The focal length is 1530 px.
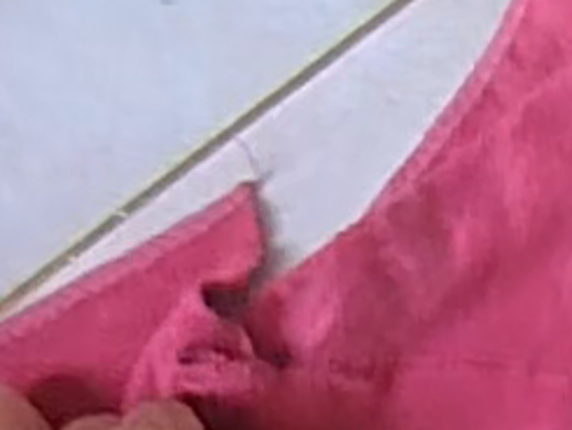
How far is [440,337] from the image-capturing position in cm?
36.1

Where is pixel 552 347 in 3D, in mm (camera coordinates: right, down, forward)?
(63, 31, 361)

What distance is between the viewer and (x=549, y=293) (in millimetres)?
362

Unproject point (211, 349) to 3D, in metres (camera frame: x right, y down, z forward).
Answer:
(-0.017, 0.031, 0.353)

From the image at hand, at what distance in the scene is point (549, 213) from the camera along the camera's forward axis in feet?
1.189

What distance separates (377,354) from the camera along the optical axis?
35.9cm

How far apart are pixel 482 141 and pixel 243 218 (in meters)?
0.061

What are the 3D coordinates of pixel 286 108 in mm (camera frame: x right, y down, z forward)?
(0, -27, 385)

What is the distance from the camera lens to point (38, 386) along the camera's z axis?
1.227 feet

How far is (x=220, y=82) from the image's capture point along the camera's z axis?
386 millimetres

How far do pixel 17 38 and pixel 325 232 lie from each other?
0.093 metres

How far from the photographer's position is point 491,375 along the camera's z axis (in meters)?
0.360

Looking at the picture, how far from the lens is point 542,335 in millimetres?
361

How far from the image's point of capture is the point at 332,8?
0.388 meters
